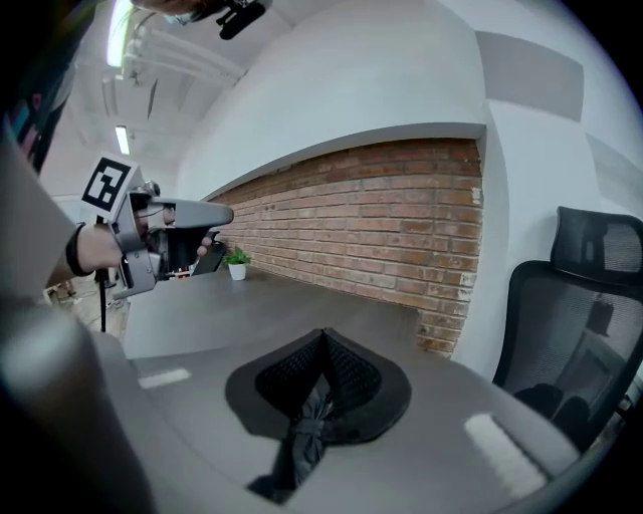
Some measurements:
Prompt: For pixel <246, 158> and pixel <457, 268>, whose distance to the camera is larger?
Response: Pixel <246, 158>.

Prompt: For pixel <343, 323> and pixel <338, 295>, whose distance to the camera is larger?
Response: Pixel <338, 295>.

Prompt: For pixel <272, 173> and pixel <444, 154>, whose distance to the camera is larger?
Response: Pixel <272, 173>.

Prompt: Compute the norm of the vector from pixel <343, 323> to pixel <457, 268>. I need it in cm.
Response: Approx. 45.5 cm.

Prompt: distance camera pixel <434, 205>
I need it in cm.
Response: Approx. 46.7 cm.

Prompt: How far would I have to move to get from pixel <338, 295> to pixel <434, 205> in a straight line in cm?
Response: Approx. 53.8 cm.

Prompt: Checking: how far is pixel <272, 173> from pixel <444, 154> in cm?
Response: Approx. 94.8 cm.

